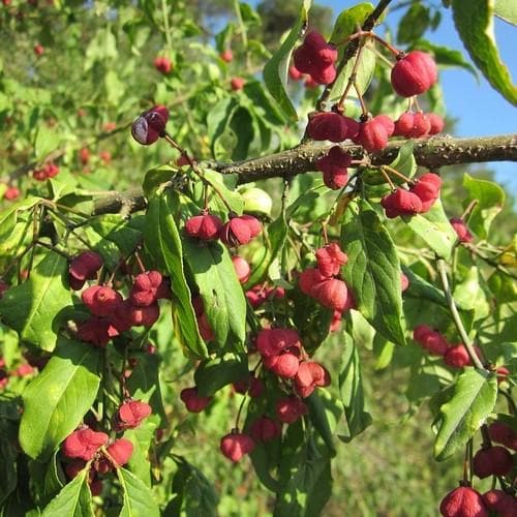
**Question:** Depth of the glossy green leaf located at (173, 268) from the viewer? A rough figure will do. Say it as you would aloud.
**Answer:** thirty-two centimetres

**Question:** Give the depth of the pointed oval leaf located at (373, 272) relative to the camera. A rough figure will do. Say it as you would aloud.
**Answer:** thirty-three centimetres

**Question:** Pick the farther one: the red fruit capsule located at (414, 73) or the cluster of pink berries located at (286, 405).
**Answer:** the cluster of pink berries

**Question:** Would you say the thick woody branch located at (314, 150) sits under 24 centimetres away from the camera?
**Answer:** no

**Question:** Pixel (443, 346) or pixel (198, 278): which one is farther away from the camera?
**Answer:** pixel (443, 346)

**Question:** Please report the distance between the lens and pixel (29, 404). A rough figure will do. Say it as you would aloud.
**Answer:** thirty-four centimetres

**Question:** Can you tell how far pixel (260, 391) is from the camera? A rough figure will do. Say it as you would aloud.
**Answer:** forty centimetres

